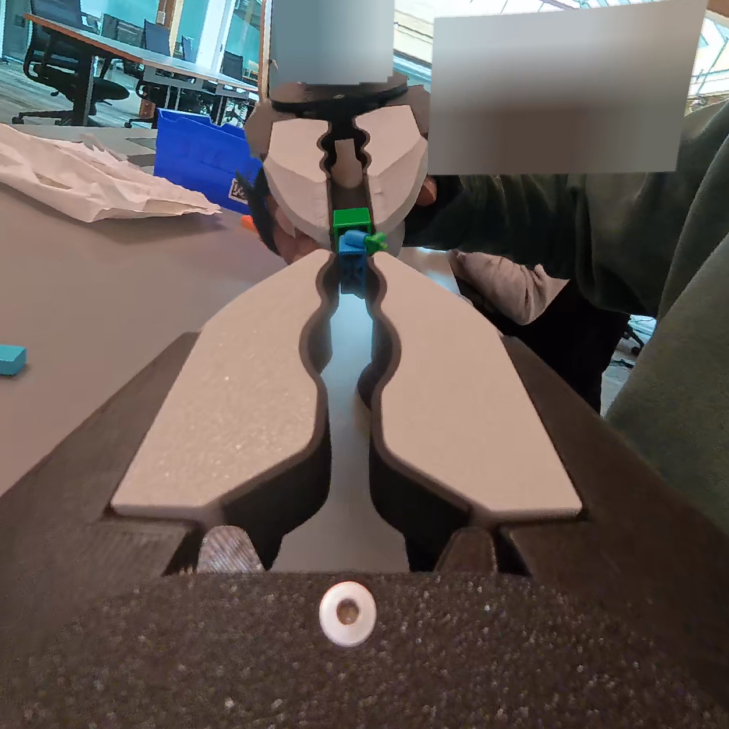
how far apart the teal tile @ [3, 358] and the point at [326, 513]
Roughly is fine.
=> 18 centimeters
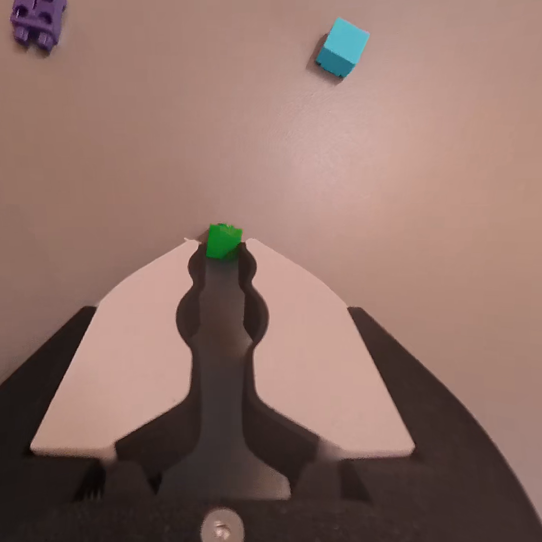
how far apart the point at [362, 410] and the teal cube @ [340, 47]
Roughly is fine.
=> 14 centimeters
